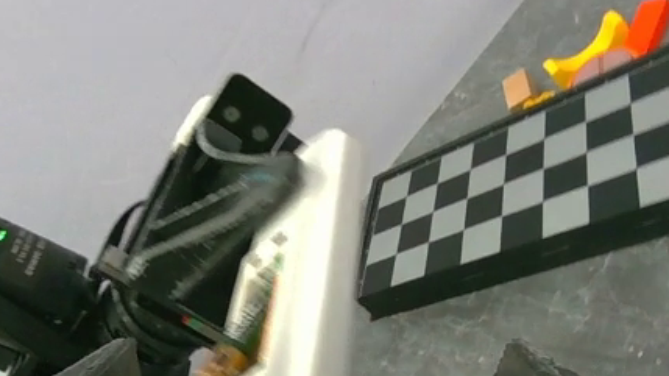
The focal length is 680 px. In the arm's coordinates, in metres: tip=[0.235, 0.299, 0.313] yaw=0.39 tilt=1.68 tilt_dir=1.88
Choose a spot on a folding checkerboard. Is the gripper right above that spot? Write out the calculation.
Folding checkerboard: pixel (598, 172)
Going straight down, the gripper lands: below the image
Gap right in the image ≈ 0.047 m
Gap up in the image ≈ 0.317 m
Image right, in the arm's axes = (cos(yaw), sin(yaw)) = (cos(0.39), sin(0.39)) = (0.925, 0.380)
Image up, in the arm's axes = (-sin(yaw), cos(yaw)) = (-0.380, 0.925)
Move = gap right × image right + gap up × image up = 0.047 × (0.925, 0.380) + 0.317 × (-0.380, 0.925) = (-0.077, 0.311) m
New position = tip + move = (0.235, 0.299) + (-0.077, 0.311) = (0.158, 0.610) m
Length of the move = √((-0.077)² + 0.311²) = 0.320 m
Lined up (within 0.02 m)? 0.320 ≥ 0.02, so no
